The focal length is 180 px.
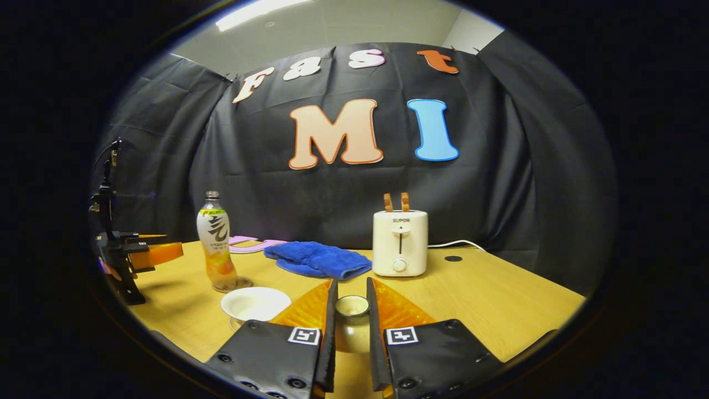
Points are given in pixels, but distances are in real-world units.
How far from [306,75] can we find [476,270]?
116.4 cm

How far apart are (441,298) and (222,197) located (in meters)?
1.02

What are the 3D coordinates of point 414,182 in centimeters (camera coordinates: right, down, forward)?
(21.3, -8.5, 60.2)

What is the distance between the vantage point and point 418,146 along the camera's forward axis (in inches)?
23.12

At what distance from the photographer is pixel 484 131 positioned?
490 mm

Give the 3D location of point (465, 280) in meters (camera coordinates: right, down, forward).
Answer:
(0.242, 0.190, 0.301)

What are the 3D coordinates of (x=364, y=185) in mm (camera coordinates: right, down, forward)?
(35, -76, 644)

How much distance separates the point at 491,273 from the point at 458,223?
0.28m

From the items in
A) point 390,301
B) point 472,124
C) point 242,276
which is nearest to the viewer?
point 390,301

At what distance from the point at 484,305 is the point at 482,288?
7.2 centimetres

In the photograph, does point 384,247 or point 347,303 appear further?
point 384,247

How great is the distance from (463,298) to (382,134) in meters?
0.62

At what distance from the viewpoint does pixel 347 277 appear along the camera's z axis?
379mm

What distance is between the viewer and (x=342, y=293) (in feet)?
1.02

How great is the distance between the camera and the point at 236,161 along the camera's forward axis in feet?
2.40

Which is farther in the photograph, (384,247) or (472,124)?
(472,124)

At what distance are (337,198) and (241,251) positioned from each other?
1.428 ft

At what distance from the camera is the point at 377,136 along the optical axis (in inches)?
24.36

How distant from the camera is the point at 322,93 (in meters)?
0.66

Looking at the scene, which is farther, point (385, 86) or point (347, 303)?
point (385, 86)

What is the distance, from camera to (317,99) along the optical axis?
658 millimetres

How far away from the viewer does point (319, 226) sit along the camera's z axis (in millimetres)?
697

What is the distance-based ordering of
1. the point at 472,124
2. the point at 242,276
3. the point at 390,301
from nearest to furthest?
the point at 390,301 < the point at 242,276 < the point at 472,124
